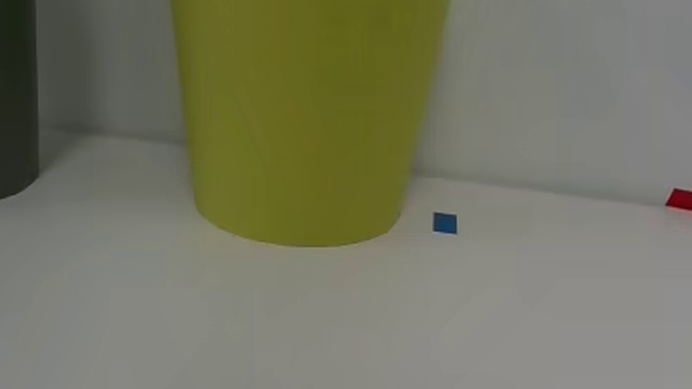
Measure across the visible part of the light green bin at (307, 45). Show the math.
Real size ≈ 16.7 cm
Edges: (175, 33), (434, 72)
Apparent size = √((434 - 175)² + (72 - 33)²) = 262 px
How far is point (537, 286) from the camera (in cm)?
46.3
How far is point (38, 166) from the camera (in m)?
0.51
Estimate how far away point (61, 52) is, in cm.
57.0
